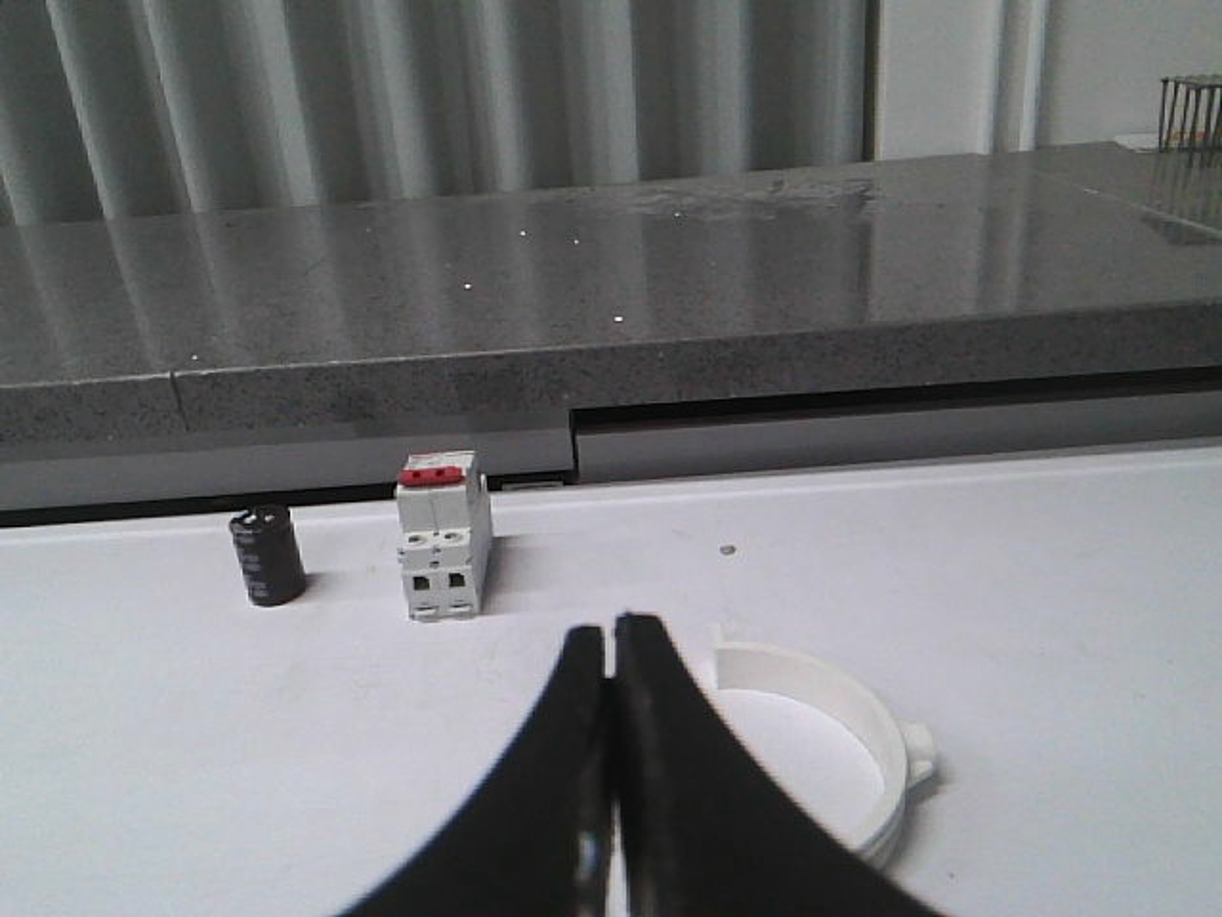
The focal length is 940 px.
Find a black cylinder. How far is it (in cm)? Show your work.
Location: (264, 539)
Endpoints: (256, 506), (280, 605)
Apparent size = √((280 − 256)² + (605 − 506)²) = 102 px
Real size ≈ 5.4 cm
Depth = focal length × real size ÷ apparent size = 940 × 5.4 ÷ 102 = 49.8 cm
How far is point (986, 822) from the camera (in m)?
0.33
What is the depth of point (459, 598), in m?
0.47
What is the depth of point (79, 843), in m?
0.36
